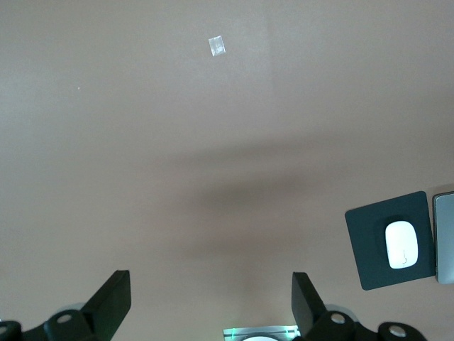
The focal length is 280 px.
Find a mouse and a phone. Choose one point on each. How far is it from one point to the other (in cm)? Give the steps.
Mouse: at (401, 238), depth ~ 56.3 cm
Phone: at (443, 202), depth ~ 54.2 cm
Offset in the image plane ~ 10.5 cm
Depth offset = 56.3 - 54.2 = 2.1 cm
Straight-line distance = sqrt(offset in the image plane**2 + depth offset**2) = sqrt(10.5**2 + 2.1**2) = 10.7 cm
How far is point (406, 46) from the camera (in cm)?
47.2
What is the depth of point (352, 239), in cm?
58.6
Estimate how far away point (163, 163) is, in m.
0.564
